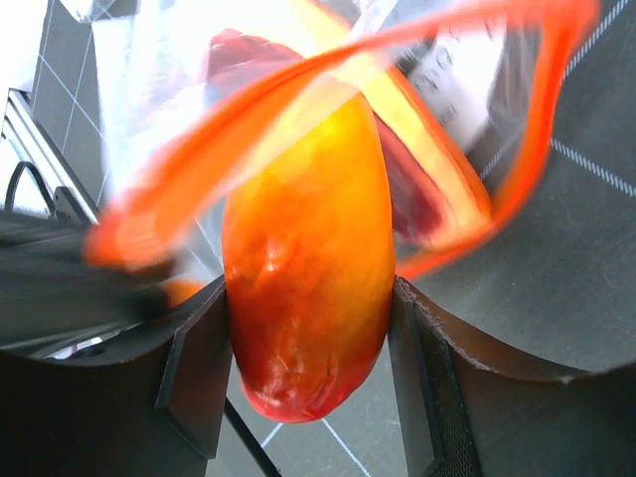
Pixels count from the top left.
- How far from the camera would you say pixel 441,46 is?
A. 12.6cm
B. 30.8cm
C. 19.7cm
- C
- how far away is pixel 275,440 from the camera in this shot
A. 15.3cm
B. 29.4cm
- B
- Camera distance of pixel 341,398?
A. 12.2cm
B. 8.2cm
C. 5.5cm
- A
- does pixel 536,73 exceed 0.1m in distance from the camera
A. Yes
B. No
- A
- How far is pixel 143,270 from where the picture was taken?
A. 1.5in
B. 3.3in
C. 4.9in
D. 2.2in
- B
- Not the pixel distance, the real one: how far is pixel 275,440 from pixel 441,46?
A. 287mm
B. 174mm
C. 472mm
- A
